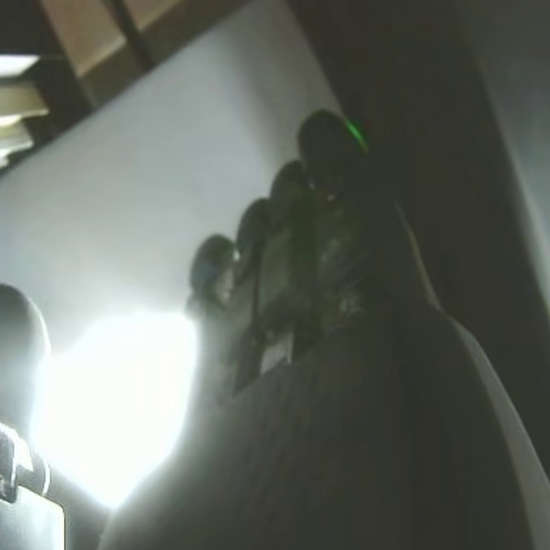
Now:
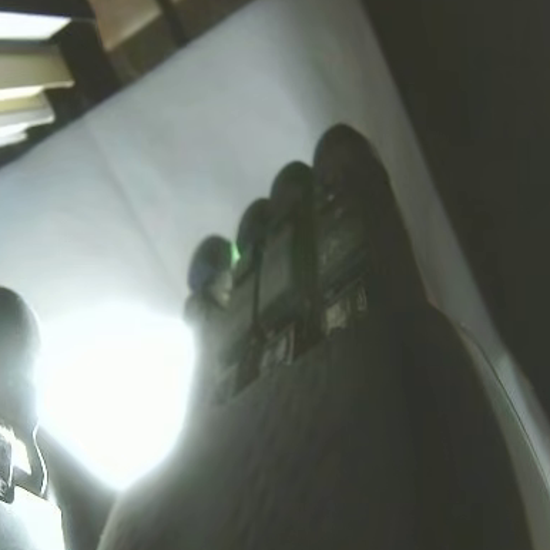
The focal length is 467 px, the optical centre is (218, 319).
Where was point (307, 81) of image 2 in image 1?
[260, 102]
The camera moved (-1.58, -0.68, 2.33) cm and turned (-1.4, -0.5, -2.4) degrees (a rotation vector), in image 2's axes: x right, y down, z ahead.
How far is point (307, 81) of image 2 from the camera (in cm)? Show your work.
In image 1: (260, 102)
Lens distortion: small
With the camera's turn undone = (260, 102) rotated by (1.4, 0.5, 2.4) degrees = (274, 90)
Disparity in x = 274 - 307 = -33 px
Pixels from centre = 274 - 218 = 56 px
Depth = (focal length · move right - pixels from centre · move ahead) / disparity = (467 · (-1.58) - 56 · 2.33) / (-33) = (-737.86 - 130.48) / (-33) = -868.34 / (-33) = 26.3 cm
